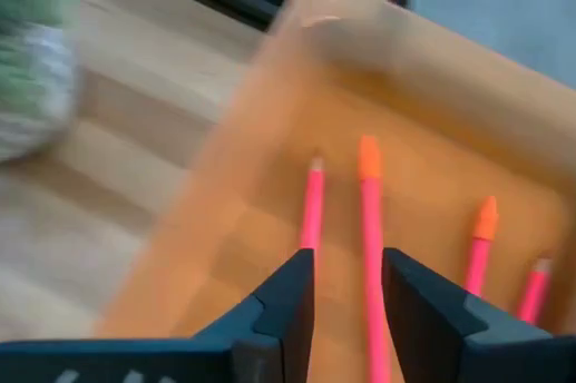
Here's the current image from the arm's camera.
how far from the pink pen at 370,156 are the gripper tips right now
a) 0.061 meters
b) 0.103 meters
b
